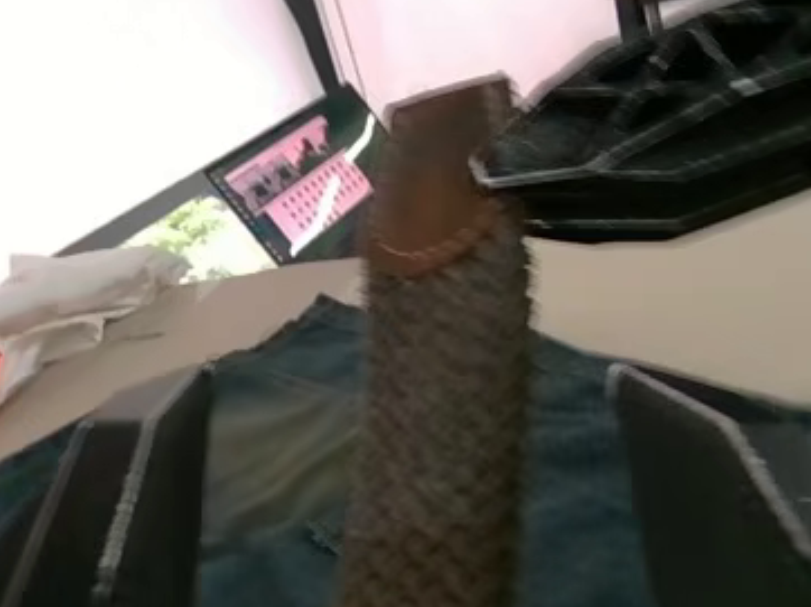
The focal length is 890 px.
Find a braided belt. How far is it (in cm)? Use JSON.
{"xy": [413, 587], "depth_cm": 10.8}
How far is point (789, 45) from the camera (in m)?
0.14
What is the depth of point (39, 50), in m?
1.00
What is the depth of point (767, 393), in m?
0.36
